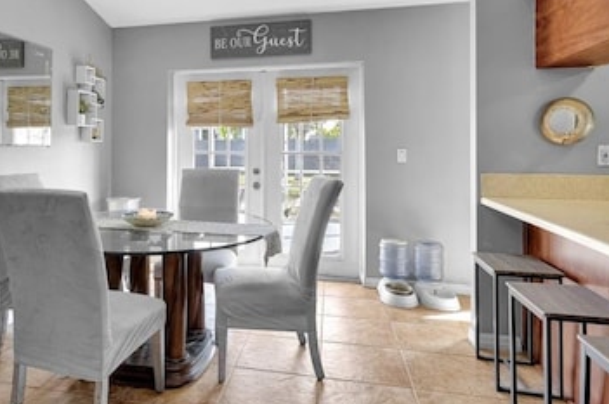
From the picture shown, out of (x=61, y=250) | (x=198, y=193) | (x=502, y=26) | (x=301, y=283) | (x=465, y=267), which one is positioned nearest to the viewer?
(x=61, y=250)

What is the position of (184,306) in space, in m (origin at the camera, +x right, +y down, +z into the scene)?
(-0.62, 0.53, 2.51)

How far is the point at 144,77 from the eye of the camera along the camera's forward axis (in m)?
4.32

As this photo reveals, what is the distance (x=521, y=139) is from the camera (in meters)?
2.98

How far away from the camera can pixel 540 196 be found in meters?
2.98

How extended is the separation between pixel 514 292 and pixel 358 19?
268 centimetres

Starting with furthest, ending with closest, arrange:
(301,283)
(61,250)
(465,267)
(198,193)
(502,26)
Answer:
(465,267)
(198,193)
(502,26)
(301,283)
(61,250)

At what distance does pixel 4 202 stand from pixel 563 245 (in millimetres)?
2567

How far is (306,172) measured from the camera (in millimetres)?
4402

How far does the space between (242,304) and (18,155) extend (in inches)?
75.0

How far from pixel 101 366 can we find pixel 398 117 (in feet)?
10.1

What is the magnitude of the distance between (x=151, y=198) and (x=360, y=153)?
192 centimetres

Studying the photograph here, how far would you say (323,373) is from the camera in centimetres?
262

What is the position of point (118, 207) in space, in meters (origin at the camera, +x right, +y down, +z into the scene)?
(-1.56, 0.05, 3.91)

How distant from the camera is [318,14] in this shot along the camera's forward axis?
4109mm

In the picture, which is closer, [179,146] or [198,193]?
[198,193]

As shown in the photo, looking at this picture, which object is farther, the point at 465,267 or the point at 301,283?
the point at 465,267

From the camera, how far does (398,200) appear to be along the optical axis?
13.8 feet

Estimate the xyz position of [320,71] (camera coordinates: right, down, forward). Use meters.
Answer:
(0.12, -1.15, 4.28)

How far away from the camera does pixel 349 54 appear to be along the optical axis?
13.5 ft

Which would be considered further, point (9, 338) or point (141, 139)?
point (141, 139)

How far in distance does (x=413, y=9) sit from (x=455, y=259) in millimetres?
2038

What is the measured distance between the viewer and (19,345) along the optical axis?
6.10 ft
